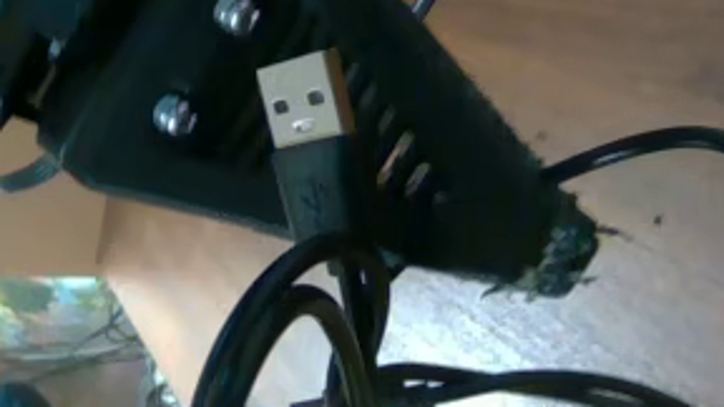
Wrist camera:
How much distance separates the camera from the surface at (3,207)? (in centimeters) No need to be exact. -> 85 cm.
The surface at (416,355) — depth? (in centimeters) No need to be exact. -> 46 cm.
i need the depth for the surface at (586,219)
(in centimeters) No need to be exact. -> 17 cm.
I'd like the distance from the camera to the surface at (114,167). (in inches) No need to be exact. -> 5 in.
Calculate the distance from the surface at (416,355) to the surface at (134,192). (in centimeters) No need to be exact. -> 33 cm.
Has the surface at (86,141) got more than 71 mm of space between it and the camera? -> Yes.
